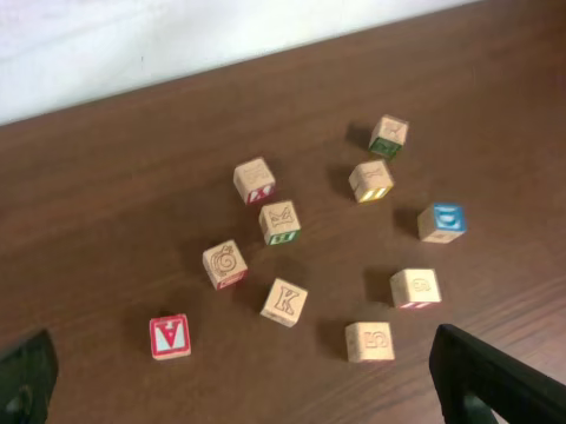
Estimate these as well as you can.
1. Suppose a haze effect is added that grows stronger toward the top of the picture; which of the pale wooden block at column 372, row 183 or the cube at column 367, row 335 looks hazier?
the pale wooden block
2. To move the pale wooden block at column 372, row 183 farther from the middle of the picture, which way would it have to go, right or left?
right
